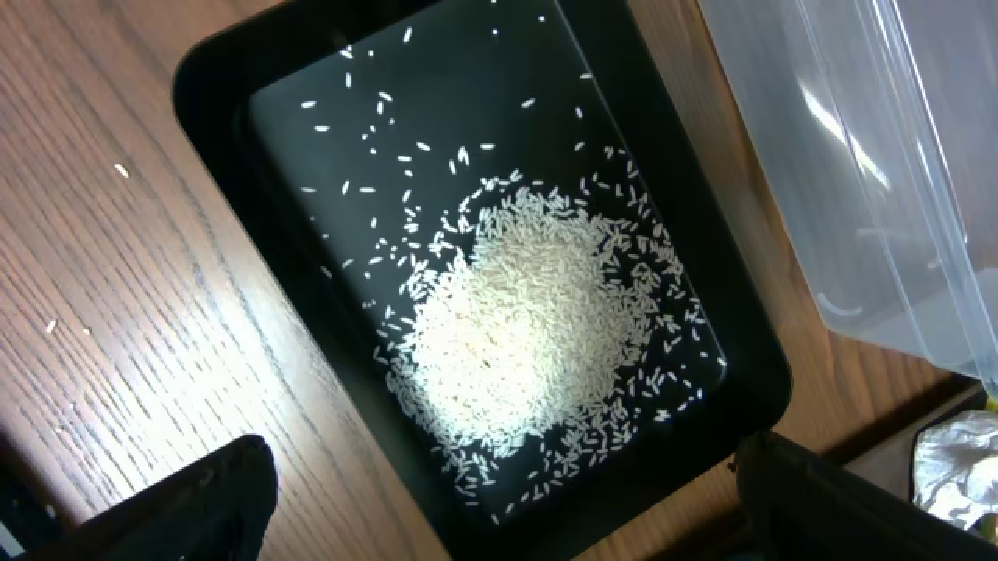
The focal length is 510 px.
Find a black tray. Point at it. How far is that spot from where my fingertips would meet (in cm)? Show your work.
Where the fingertips would meet: pixel (497, 460), depth ~ 9.5 cm
Black tray: pixel (265, 162), depth ~ 23.0 cm
Ahead = object depth - fingertip depth = 23.0 - 9.5 = 13.5 cm
Right of the fingertips ~ -10.7 cm
Down from the fingertips ~ -8.8 cm
Distance = sqrt(ahead**2 + right**2 + down**2) = sqrt(13.5**2 + (-10.7)**2 + (-8.8)**2) = 19.3 cm
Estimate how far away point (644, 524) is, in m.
0.288
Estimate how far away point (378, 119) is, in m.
0.236
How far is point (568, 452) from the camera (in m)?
0.271
